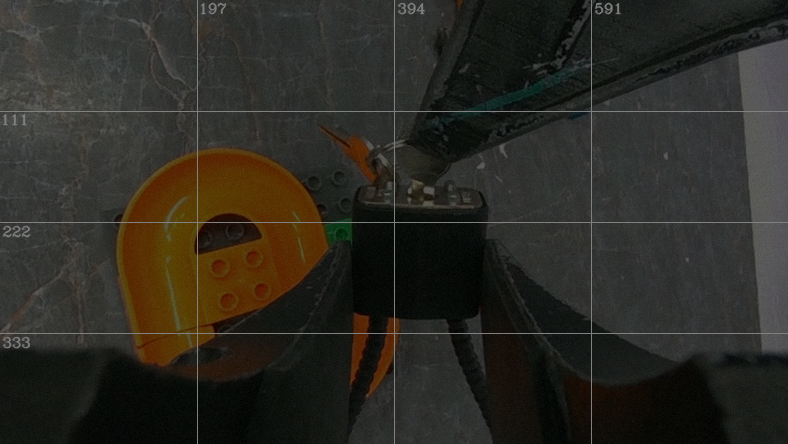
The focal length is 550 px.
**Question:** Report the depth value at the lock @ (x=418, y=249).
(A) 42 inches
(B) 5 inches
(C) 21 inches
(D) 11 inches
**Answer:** (B)

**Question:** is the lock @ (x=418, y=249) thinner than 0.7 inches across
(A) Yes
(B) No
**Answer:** (B)

